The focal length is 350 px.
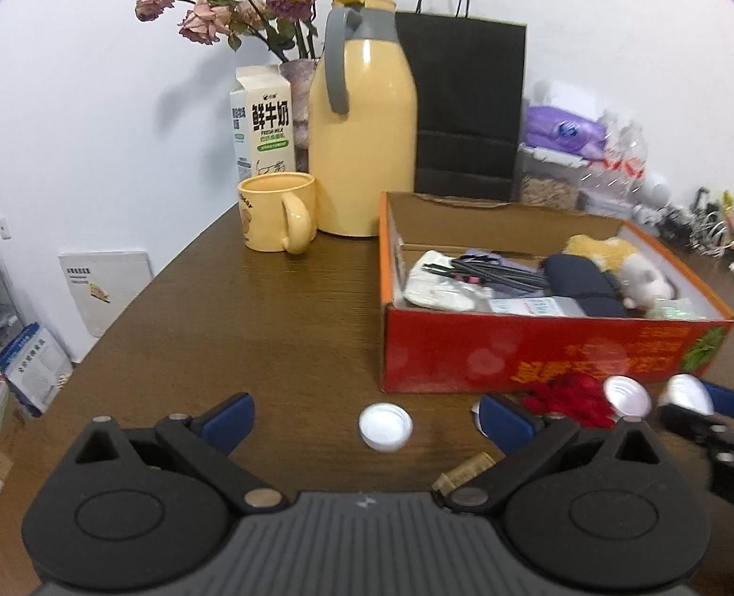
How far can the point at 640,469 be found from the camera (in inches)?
2.10

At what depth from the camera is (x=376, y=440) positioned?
7.40 inches

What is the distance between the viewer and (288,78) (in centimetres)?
45.0

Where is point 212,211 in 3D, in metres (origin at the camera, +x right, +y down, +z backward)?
(-0.342, -0.194, -0.713)

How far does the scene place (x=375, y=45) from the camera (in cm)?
33.1

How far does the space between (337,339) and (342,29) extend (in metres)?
0.304

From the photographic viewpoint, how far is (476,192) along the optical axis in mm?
533

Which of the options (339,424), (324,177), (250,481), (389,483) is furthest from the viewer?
(324,177)

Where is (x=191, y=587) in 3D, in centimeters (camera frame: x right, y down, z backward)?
(-2.5, 4.1, -3.2)

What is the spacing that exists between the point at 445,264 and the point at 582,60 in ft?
1.783

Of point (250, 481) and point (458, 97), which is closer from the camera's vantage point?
point (250, 481)

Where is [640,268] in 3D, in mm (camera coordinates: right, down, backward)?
(281, -32, -281)

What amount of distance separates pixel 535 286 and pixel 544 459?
0.791 ft

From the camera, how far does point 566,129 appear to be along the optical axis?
43.1 centimetres

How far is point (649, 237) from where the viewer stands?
1.050ft

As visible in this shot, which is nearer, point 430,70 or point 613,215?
point 430,70

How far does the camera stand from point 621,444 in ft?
0.228

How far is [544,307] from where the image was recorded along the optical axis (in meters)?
0.235

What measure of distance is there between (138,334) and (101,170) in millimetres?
705

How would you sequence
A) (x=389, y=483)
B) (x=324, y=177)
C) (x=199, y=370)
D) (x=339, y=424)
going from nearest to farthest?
1. (x=389, y=483)
2. (x=339, y=424)
3. (x=199, y=370)
4. (x=324, y=177)

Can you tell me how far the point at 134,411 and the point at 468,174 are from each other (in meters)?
0.534

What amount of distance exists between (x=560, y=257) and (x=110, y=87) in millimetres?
948

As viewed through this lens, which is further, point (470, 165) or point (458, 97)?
point (470, 165)
